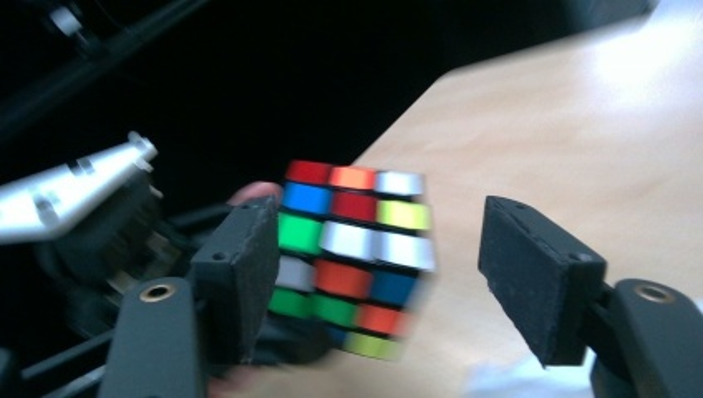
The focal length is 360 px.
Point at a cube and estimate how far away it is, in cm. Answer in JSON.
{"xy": [355, 218], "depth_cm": 14.2}
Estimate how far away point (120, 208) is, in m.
0.16
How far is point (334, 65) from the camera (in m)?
1.15
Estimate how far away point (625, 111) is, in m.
0.29
